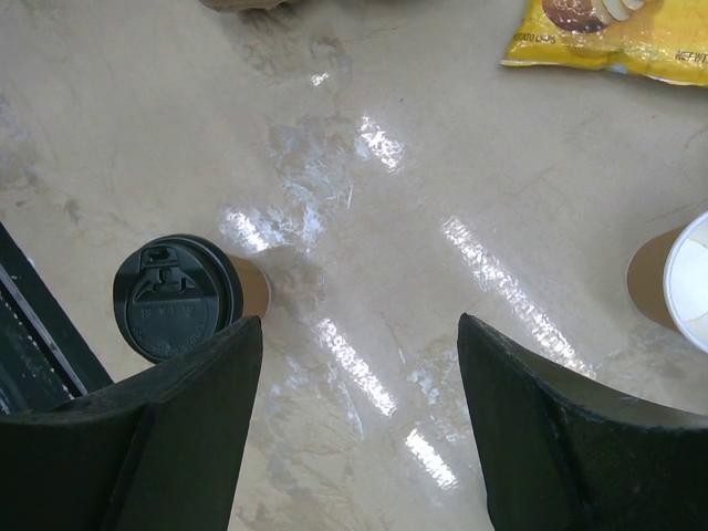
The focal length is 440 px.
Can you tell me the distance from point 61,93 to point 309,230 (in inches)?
11.21

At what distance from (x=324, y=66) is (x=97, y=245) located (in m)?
0.265

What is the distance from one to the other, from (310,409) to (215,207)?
19.3cm

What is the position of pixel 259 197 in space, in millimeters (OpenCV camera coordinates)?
(-88, -64, 373)

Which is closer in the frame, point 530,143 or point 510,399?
point 510,399

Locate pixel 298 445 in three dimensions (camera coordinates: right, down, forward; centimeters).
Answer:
(-5.4, 14.6, 36.6)

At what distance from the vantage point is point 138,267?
0.278 m

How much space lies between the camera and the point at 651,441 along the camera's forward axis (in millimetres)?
49

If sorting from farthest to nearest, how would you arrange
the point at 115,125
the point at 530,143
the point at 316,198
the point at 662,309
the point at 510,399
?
1. the point at 115,125
2. the point at 316,198
3. the point at 530,143
4. the point at 662,309
5. the point at 510,399

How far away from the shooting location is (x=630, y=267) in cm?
31.0

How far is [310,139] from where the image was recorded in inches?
14.34

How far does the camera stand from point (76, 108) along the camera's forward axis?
410mm

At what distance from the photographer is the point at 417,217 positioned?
347 millimetres

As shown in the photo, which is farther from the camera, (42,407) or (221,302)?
(42,407)

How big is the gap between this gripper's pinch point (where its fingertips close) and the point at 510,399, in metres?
0.064

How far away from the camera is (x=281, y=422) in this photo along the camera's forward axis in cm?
36.8

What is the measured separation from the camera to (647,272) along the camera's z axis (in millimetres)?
263

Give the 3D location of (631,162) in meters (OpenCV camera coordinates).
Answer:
(0.197, -0.081, 0.317)

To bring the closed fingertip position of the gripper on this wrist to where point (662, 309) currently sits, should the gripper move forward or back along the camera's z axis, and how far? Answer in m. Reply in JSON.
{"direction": "forward", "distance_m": 0.095}

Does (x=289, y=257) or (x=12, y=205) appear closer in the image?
(x=289, y=257)

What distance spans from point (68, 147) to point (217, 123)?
0.157m

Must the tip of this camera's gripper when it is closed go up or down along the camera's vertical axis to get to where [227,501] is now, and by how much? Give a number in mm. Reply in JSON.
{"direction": "down", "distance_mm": 41}

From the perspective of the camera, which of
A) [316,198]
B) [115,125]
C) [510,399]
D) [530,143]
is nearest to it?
[510,399]

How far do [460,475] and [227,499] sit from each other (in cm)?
27.4

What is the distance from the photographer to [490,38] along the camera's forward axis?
1.104 feet

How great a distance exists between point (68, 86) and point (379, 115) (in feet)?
1.004

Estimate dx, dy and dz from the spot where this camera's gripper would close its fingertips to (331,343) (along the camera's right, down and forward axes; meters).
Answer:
(-0.024, 0.041, 0.211)
